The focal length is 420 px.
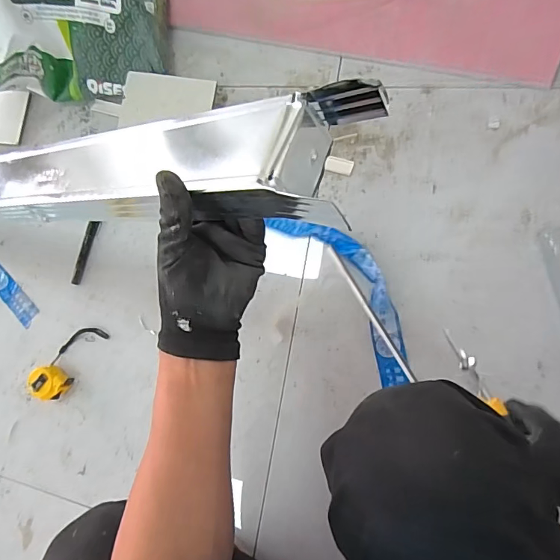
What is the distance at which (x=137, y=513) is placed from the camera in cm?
28.9

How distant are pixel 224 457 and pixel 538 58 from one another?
69.9cm

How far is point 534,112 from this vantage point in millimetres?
645

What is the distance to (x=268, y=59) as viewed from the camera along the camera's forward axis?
2.475 feet

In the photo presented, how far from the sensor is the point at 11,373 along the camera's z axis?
30.32 inches

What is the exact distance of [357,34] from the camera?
71.4cm

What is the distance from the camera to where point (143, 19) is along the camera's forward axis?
719 millimetres

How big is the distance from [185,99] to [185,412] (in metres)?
0.592

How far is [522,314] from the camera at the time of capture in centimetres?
60.9

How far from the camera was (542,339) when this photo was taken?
1.974ft

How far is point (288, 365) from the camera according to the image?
0.675 metres

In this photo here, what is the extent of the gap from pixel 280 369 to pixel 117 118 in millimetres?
547

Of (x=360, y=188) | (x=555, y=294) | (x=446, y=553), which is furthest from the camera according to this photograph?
(x=360, y=188)

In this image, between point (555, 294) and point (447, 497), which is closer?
point (447, 497)

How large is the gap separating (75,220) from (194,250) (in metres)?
0.564

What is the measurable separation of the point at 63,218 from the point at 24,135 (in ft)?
0.682

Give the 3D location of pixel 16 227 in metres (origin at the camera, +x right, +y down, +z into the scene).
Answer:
(-0.522, -0.101, 0.806)

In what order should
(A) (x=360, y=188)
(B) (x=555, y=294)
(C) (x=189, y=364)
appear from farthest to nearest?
(A) (x=360, y=188) → (B) (x=555, y=294) → (C) (x=189, y=364)

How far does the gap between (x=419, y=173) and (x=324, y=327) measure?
0.916ft

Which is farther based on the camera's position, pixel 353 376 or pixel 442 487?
pixel 353 376

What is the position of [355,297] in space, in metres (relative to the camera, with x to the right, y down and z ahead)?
(0.114, 0.031, 0.658)

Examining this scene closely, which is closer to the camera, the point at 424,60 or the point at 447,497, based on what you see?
the point at 447,497

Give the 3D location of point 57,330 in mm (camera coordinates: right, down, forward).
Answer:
(-429, 99, 776)
